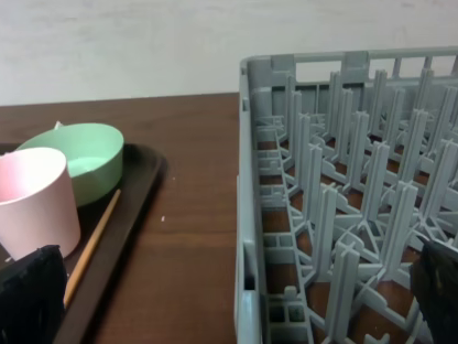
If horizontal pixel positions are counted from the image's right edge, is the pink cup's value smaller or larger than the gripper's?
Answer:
larger
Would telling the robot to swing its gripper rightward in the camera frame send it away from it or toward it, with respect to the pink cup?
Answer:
away from it
